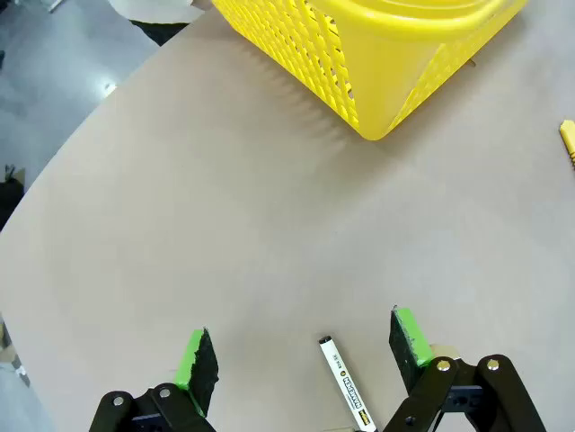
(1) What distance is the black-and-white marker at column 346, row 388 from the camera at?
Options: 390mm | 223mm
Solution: 223mm
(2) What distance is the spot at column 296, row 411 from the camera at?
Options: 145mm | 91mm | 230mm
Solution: 230mm
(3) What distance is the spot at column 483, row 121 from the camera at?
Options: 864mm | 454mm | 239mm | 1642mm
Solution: 239mm
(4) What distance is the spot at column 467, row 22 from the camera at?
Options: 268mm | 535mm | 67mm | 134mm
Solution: 67mm
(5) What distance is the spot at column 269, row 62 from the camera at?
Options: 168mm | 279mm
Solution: 279mm
